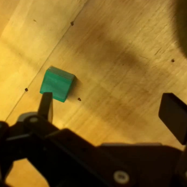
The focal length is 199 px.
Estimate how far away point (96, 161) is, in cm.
7.4
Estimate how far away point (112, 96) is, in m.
0.297
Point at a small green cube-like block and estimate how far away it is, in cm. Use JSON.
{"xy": [57, 84], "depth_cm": 27.7}
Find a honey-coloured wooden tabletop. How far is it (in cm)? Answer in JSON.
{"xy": [3, 76], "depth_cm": 32.2}
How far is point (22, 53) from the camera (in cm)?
30.2
